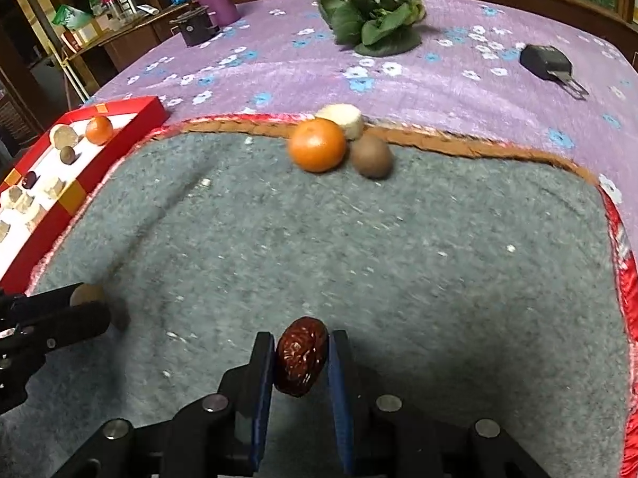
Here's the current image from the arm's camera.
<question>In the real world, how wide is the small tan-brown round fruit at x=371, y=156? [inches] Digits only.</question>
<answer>1.0</answer>
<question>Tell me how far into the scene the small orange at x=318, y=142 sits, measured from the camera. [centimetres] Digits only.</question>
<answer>17.4</answer>
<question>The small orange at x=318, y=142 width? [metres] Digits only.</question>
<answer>0.033</answer>
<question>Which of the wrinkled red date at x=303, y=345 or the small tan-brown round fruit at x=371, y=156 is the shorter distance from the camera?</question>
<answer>wrinkled red date</answer>
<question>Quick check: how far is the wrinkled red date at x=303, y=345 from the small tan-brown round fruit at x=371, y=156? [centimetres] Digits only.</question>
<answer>10.9</answer>
